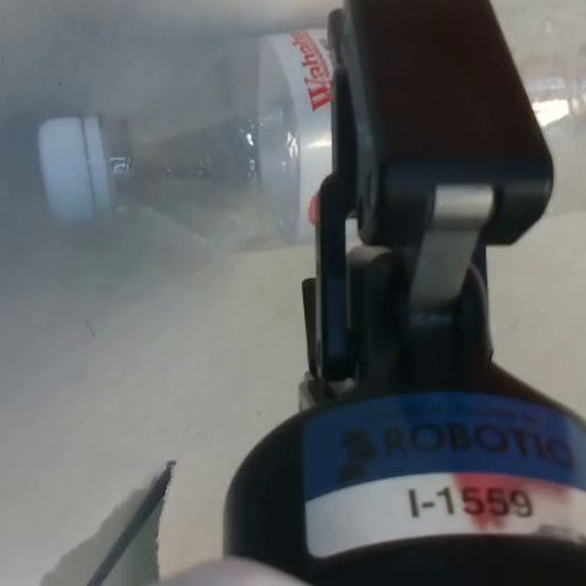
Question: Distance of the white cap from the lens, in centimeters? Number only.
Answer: 24.3

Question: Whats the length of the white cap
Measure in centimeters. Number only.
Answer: 3.1

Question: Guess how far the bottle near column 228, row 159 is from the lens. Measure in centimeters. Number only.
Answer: 24.4

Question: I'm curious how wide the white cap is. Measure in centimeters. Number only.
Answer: 1.9

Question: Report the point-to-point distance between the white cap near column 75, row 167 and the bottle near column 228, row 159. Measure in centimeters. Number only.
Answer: 4.5

